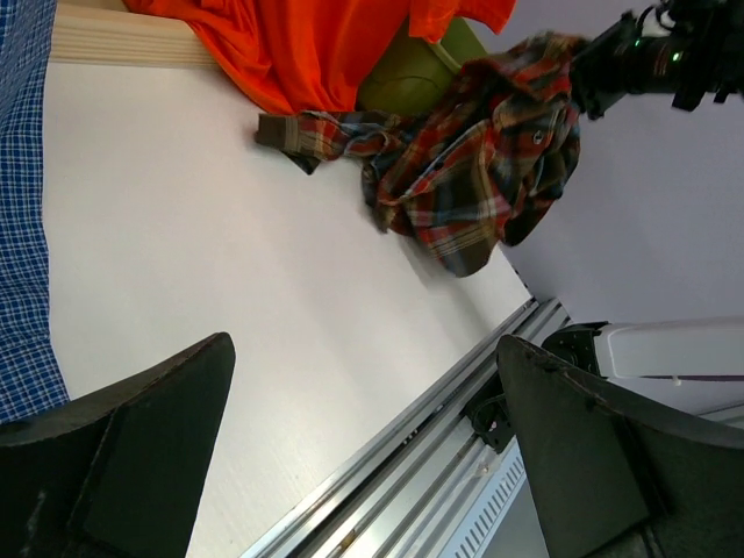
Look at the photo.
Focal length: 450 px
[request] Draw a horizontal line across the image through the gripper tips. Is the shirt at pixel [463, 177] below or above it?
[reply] Above.
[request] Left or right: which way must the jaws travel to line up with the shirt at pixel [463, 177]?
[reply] Right.
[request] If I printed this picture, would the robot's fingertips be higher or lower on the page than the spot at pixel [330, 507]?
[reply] Higher.
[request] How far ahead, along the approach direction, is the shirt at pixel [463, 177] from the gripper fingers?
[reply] 38 cm.
